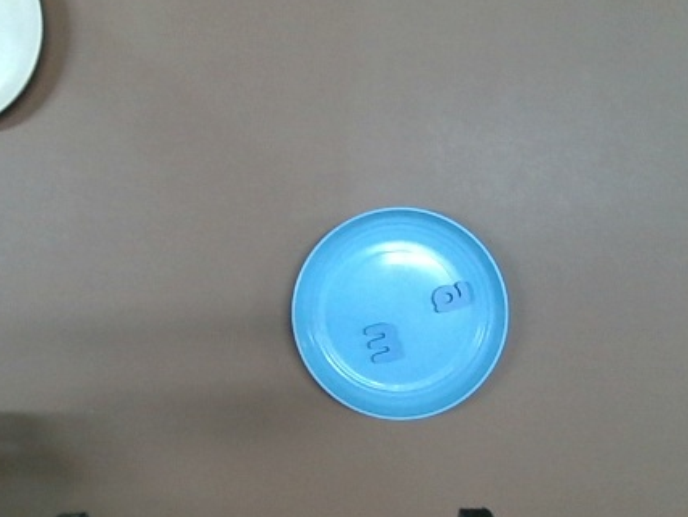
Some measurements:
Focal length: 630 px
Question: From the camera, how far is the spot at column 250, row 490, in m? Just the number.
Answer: 0.613

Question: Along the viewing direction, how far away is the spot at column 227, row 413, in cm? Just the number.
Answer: 61.2

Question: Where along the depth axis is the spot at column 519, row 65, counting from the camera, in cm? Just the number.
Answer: 58.3

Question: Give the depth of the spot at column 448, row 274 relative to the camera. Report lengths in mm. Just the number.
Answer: 586

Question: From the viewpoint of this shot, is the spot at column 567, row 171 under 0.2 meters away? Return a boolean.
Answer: False

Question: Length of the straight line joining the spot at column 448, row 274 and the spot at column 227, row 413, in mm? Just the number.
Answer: 256

